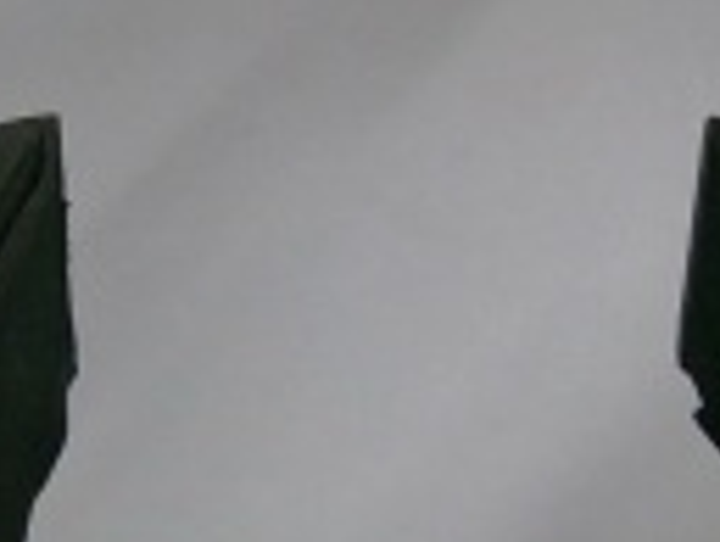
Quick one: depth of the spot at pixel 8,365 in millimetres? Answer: 85 mm.
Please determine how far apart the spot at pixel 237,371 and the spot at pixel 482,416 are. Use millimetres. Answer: 51 mm.
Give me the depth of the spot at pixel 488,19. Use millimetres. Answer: 273 mm.
